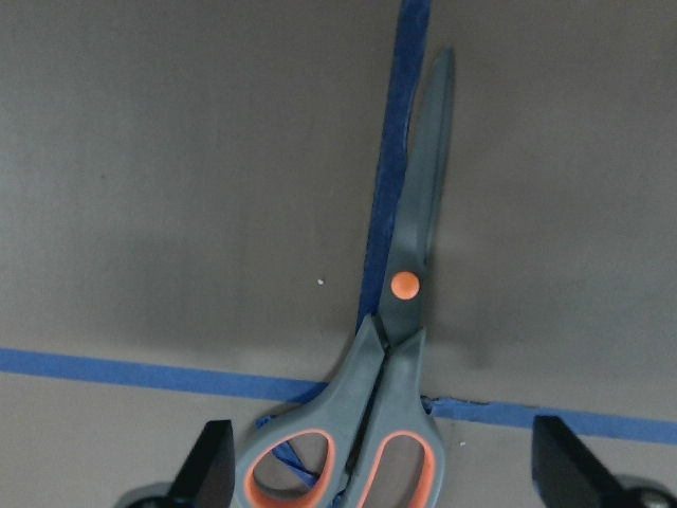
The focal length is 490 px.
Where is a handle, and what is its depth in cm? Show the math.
Location: (398, 415)
Endpoints: (370, 415), (440, 437)
Span in the image = sqrt((440 - 370)^2 + (437 - 415)^2) = 73 px
True span ≈ 3.0 cm
Distance = focal length * true span / span in the image = 490 * 3.0 / 73 = 20.1 cm
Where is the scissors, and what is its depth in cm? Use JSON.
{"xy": [370, 406], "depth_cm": 19.2}
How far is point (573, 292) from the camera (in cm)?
18.6
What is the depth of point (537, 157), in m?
0.17
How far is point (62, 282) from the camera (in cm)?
18.4
